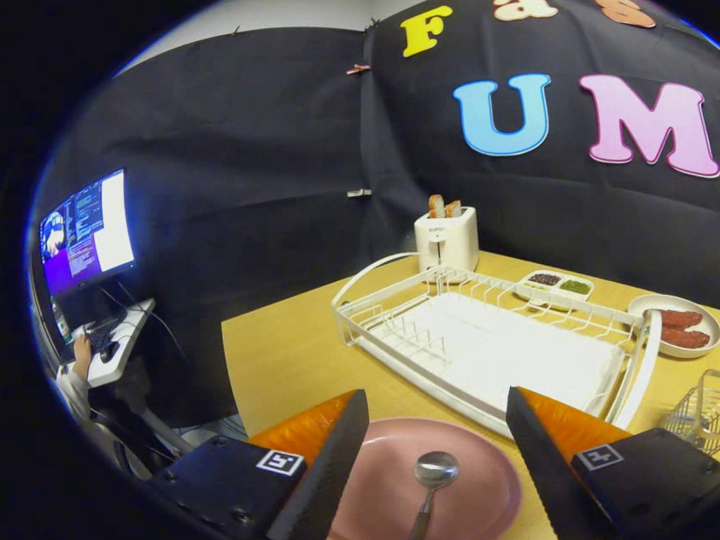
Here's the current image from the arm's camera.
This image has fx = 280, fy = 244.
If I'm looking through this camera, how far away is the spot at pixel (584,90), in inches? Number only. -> 15.4
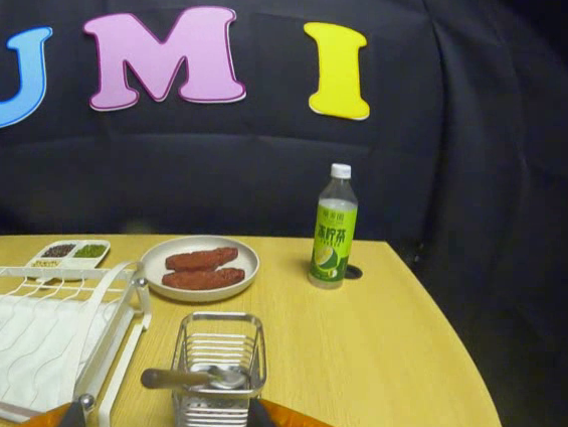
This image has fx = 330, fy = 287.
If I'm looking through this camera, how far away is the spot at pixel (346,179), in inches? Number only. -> 19.5
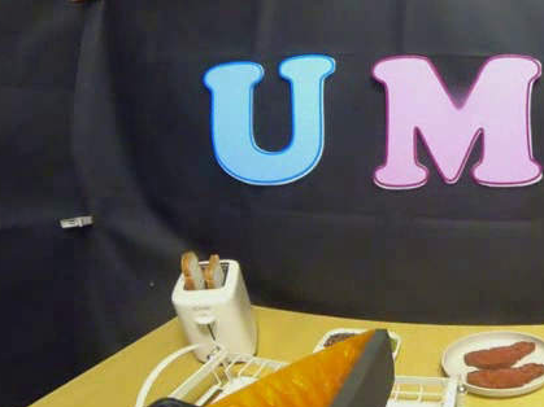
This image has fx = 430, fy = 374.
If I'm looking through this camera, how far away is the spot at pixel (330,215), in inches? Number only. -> 37.2
